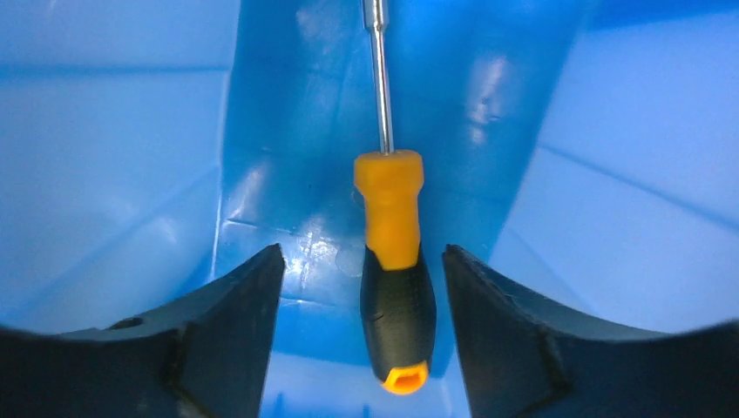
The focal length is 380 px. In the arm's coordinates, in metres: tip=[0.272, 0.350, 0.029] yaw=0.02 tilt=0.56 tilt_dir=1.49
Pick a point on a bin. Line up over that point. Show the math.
Bin: at (206, 89)
Going straight down, the gripper lands at: (362, 247)
Gap right in the picture ≈ -0.059 m
Gap up in the picture ≈ 0.062 m
Picture right, in the arm's axes = (cos(yaw), sin(yaw)) = (cos(0.02), sin(0.02)) = (1.000, 0.020)
Picture up, in the arm's axes = (-sin(yaw), cos(yaw)) = (-0.020, 1.000)
Move = gap right × picture right + gap up × picture up = -0.059 × (1.000, 0.020) + 0.062 × (-0.020, 1.000) = (-0.060, 0.061) m
Target = tip + move = (0.272, 0.350) + (-0.060, 0.061) = (0.212, 0.411) m
Length of the move = √((-0.060)² + 0.061²) = 0.086 m
Lined up before the move (within 0.02 m)? 0.086 ≥ 0.02, so no
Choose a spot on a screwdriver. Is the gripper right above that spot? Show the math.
Screwdriver: at (396, 298)
Going straight down, the gripper lands at: (362, 247)
Gap right in the picture ≈ 0.013 m
Gap up in the picture ≈ -0.018 m
Picture right, in the arm's axes = (cos(yaw), sin(yaw)) = (cos(0.02), sin(0.02)) = (1.000, 0.020)
Picture up, in the arm's axes = (-sin(yaw), cos(yaw)) = (-0.020, 1.000)
Move = gap right × picture right + gap up × picture up = 0.013 × (1.000, 0.020) + (-0.018) × (-0.020, 1.000) = (0.013, -0.018) m
Target = tip + move = (0.272, 0.350) + (0.013, -0.018) = (0.285, 0.332) m
Length of the move = √(0.013² + (-0.018)²) = 0.022 m
Lined up (within 0.02 m)? 0.022 ≥ 0.02, so no
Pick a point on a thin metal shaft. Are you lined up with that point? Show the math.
Thin metal shaft: at (376, 30)
Going straight down, the gripper lands at: (362, 247)
Gap right in the picture ≈ 0.006 m
Gap up in the picture ≈ 0.082 m
Picture right, in the arm's axes = (cos(yaw), sin(yaw)) = (cos(0.02), sin(0.02)) = (1.000, 0.020)
Picture up, in the arm's axes = (-sin(yaw), cos(yaw)) = (-0.020, 1.000)
Move = gap right × picture right + gap up × picture up = 0.006 × (1.000, 0.020) + 0.082 × (-0.020, 1.000) = (0.004, 0.082) m
Target = tip + move = (0.272, 0.350) + (0.004, 0.082) = (0.276, 0.432) m
Length of the move = √(0.004² + 0.082²) = 0.082 m
Lined up (within 0.02 m)? 0.082 ≥ 0.02, so no
